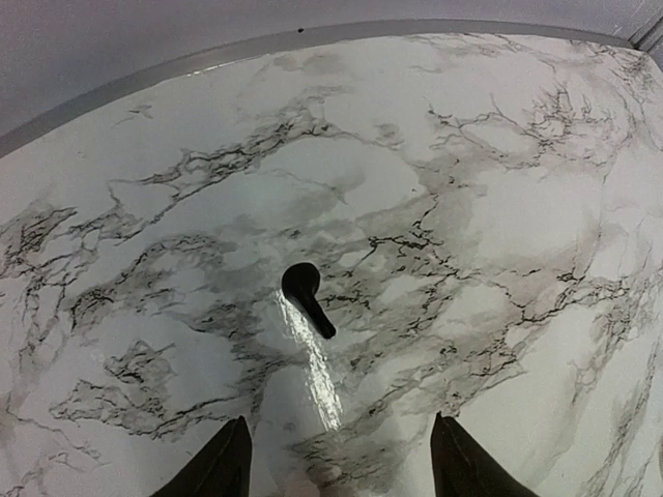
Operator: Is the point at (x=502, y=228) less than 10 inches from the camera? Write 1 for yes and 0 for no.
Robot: 1
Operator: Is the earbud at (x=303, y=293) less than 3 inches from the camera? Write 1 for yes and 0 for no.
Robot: 0
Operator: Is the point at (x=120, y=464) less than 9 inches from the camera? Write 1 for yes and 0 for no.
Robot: 1
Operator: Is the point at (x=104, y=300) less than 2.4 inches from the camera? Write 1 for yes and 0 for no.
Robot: 0
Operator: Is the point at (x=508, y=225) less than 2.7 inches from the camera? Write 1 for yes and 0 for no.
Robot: 0
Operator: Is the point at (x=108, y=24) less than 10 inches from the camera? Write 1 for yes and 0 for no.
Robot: 1
